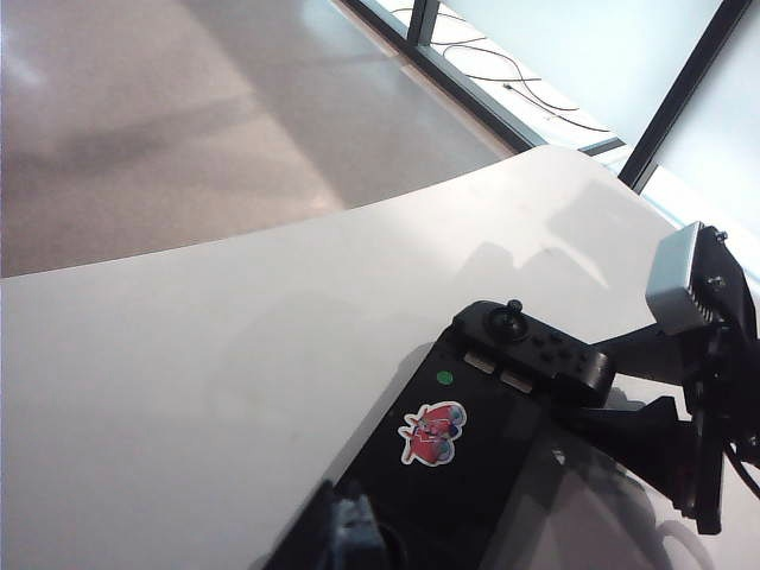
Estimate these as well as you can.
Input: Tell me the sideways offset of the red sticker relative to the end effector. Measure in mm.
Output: right: 31 mm
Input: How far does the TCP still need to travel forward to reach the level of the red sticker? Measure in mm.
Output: approx. 162 mm
